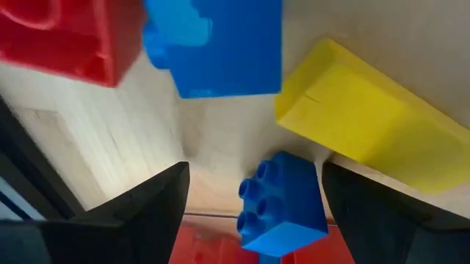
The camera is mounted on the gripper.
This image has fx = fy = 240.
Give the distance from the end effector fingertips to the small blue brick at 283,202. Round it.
1 in
